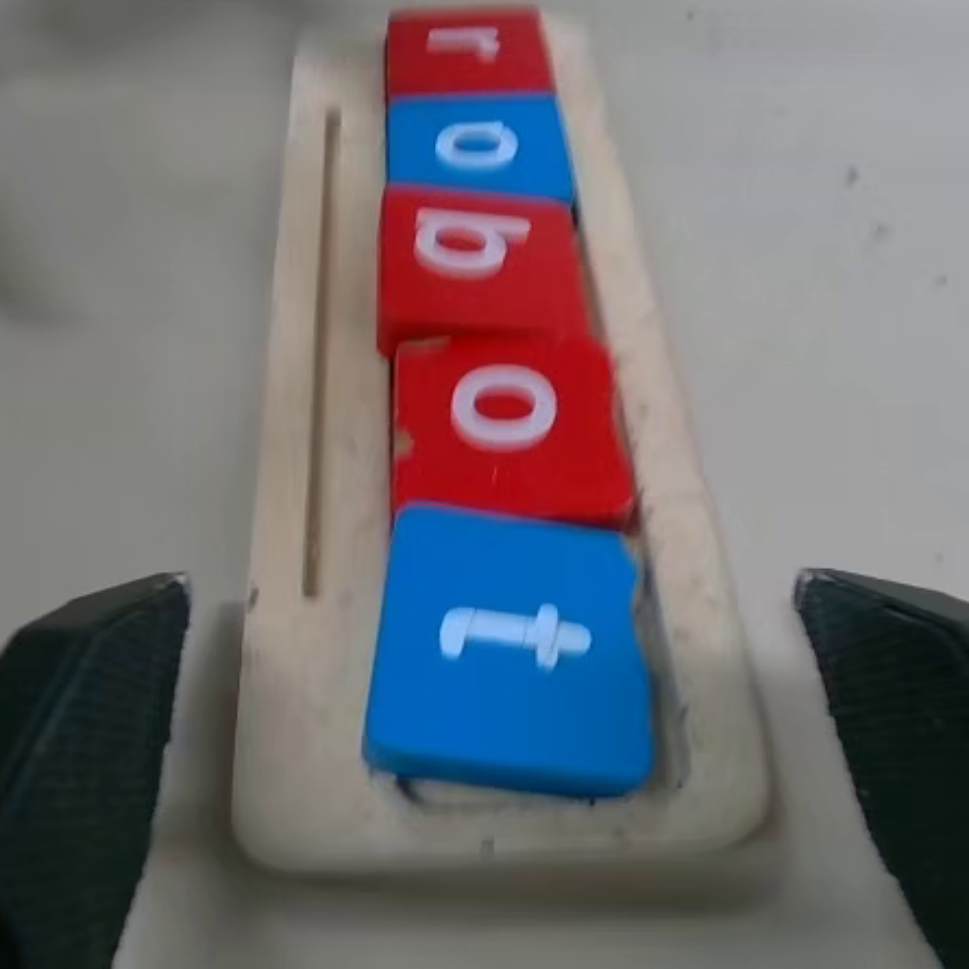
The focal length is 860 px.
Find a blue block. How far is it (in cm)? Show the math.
Position in the image: (508, 673)
Opposite edges: (377, 635), (647, 675)
Apparent span = sqrt((647 - 377)^2 + (675 - 635)^2) = 273 px
True span: about 2.9 cm
Depth = focal length * true span / apparent span = 860 * 2.9 / 273 = 9.1 cm
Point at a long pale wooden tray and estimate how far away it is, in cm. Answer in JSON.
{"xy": [310, 808], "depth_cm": 9.5}
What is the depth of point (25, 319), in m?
0.143
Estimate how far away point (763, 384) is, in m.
0.130
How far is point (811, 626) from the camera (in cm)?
9.6
